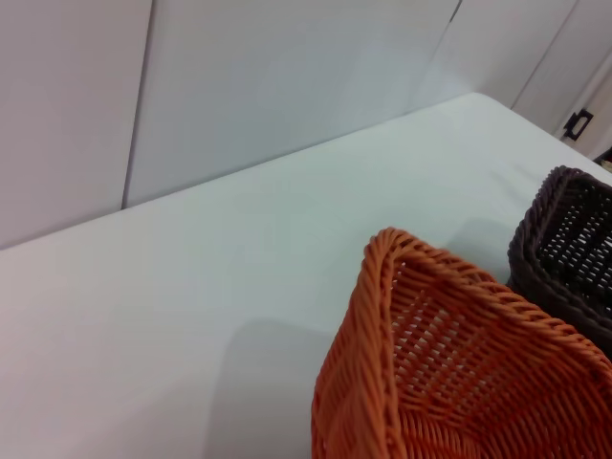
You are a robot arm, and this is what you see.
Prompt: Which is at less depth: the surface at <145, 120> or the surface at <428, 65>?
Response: The surface at <145, 120>, by the look of it.

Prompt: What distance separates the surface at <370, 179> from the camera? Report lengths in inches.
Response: The camera is 23.6 in from the surface at <370, 179>.

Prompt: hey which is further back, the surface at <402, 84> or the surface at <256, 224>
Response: That would be the surface at <402, 84>.

